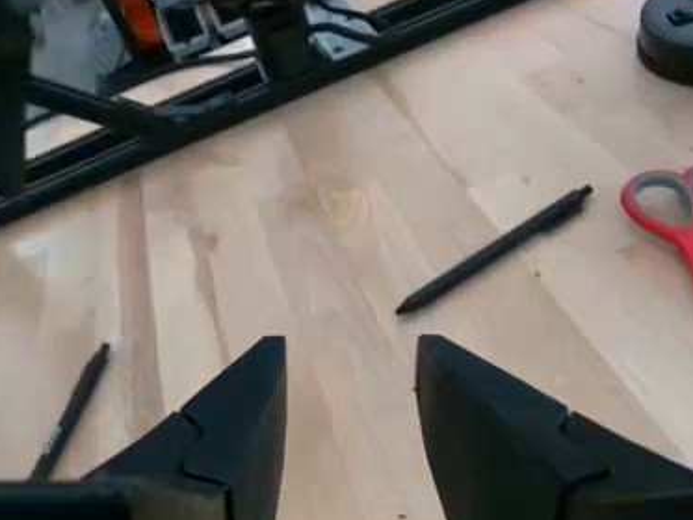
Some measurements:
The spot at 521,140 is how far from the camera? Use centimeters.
44 centimeters
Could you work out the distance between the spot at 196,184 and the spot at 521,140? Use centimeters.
27 centimeters
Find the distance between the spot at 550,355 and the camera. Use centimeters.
32 centimeters
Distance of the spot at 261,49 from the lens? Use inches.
22 inches
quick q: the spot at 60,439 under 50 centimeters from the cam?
Yep
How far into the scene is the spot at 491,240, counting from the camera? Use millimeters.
386 millimeters
